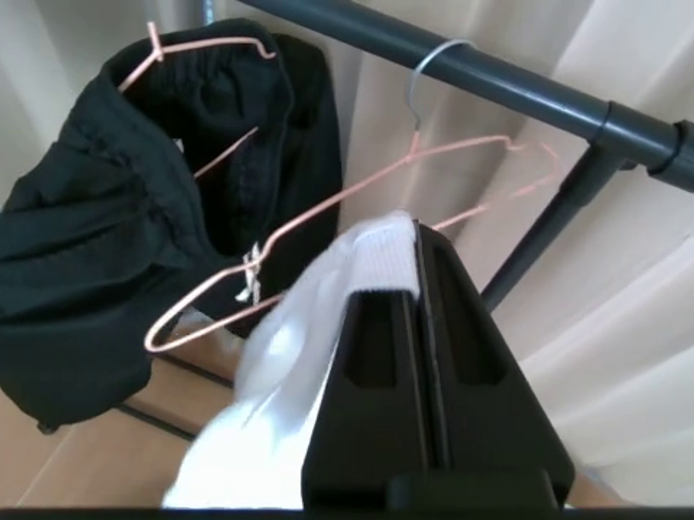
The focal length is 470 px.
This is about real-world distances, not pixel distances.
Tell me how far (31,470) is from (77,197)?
113.2cm

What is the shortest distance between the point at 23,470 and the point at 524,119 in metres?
1.35

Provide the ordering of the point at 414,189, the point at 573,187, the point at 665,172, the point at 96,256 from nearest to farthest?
the point at 665,172 → the point at 573,187 → the point at 96,256 → the point at 414,189

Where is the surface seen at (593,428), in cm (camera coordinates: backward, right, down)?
(-103.3, 56.2, 38.4)

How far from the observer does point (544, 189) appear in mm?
572

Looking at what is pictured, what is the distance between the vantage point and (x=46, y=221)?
1.144 ft

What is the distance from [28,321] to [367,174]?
17.54 inches

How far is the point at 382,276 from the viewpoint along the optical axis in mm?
105

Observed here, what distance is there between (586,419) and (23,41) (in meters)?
1.25

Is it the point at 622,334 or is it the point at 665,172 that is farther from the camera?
the point at 622,334

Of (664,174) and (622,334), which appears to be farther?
(622,334)

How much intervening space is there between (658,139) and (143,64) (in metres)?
0.35

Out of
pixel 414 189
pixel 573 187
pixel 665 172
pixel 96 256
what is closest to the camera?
pixel 665 172

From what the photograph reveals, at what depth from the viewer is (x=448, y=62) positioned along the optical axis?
27.0 centimetres

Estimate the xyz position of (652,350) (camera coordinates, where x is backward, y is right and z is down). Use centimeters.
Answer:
(-71.8, 48.8, 14.4)

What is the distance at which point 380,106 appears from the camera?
57.6 centimetres

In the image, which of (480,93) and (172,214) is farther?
(172,214)

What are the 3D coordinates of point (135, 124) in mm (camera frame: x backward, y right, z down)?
(-354, -155, -99)

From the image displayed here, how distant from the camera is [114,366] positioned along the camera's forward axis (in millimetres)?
560

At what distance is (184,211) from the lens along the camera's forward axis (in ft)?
1.39

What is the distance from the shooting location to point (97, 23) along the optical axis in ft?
2.12

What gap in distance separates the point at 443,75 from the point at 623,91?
0.31 m

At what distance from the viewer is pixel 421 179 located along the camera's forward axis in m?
0.69
